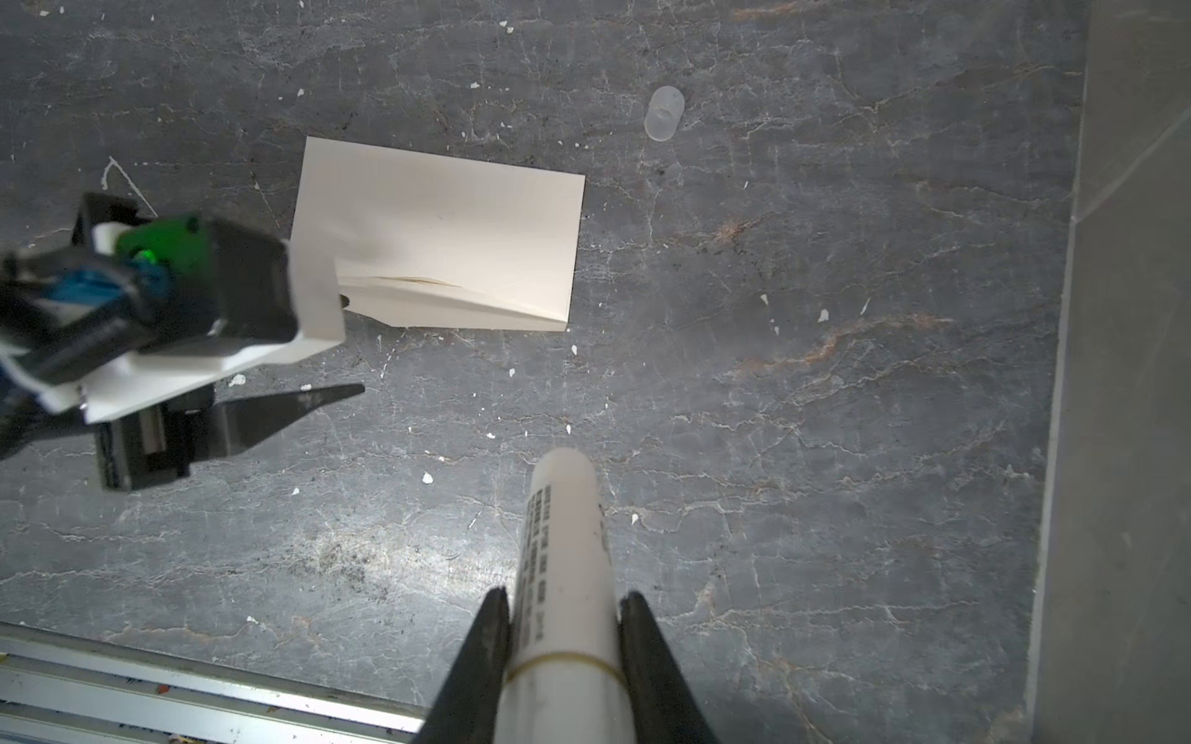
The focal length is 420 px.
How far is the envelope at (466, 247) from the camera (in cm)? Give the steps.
Real span ≈ 21.9 cm
Edges: (293, 223), (574, 262)
Span in pixels = √((574 - 293)² + (262 - 223)²) = 284 px
Distance = focal length · real span / span in pixels = 420 · 21.9 / 284 = 32.4 cm
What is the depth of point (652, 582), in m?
0.308
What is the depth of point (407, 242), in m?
0.322
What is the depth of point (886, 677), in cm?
30.5
